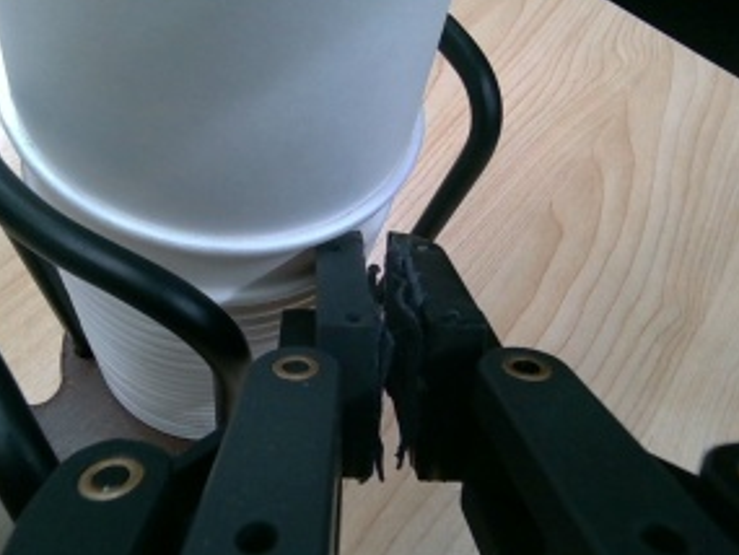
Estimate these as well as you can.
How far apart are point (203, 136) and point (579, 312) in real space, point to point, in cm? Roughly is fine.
22
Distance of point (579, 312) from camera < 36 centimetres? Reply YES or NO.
YES
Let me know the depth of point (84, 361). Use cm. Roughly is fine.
18
